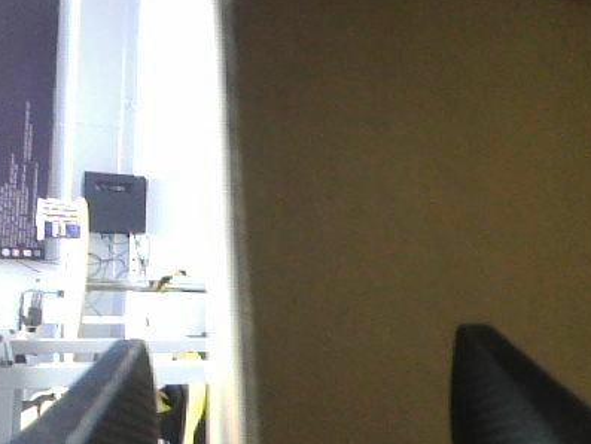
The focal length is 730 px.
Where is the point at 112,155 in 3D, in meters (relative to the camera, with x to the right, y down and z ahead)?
(-0.893, -0.324, 3.579)

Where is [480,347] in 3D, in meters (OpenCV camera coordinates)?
(0.026, 0.018, 0.106)

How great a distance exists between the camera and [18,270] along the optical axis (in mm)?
3528

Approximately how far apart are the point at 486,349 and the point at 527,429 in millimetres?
20

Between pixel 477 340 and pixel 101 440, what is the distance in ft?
0.179

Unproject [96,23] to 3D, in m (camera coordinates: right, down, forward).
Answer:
(-0.979, -0.978, 3.589)

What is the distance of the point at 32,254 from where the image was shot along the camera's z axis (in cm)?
349.7

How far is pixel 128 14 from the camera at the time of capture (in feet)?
11.957

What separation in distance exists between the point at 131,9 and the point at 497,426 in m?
3.815

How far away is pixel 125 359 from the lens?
0.351ft

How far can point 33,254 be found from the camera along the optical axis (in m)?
3.497

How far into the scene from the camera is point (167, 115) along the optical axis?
12.083 ft

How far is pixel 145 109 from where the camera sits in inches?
143.15

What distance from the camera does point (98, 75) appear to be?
358.3 cm

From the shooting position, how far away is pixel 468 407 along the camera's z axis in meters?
0.107

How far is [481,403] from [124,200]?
3.638 m
